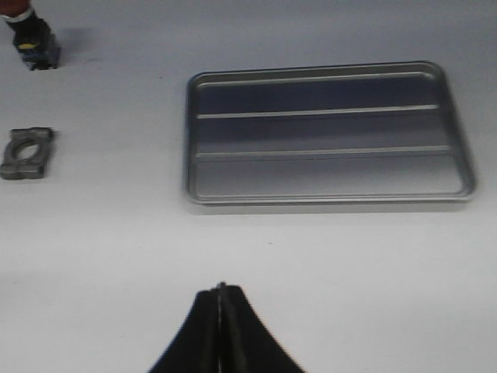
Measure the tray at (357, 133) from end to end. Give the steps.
True size ~ 22.7 cm
Edge pixels: (187, 135), (461, 131)
Size in the image = sqrt((461 - 187)**2 + (135 - 131)**2) = 274 px
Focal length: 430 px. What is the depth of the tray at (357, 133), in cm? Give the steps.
Depth = focal length * true size / size in the image = 430 * 22.7 / 274 = 35.6 cm
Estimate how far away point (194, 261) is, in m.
0.329
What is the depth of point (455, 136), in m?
0.354
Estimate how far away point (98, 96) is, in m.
0.421
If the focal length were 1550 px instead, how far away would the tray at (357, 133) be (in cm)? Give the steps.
Depth = focal length * true size / size in the image = 1550 * 22.7 / 274 = 128.4 cm
